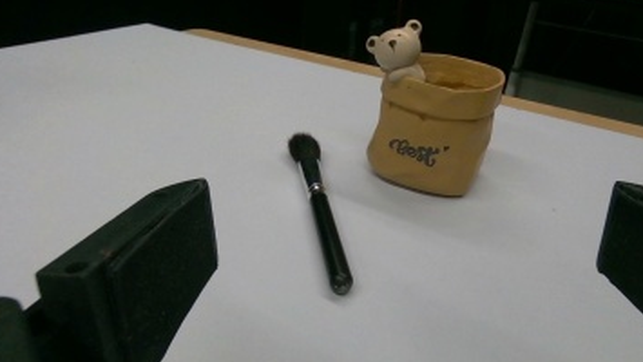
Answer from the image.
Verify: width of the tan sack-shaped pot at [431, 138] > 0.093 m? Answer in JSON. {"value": false}
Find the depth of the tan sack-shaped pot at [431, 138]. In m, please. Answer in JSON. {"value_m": 0.245}
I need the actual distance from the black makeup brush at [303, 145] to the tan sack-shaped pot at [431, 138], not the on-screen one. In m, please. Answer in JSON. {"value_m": 0.099}
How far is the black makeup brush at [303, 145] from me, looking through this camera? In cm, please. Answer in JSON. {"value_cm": 29.0}
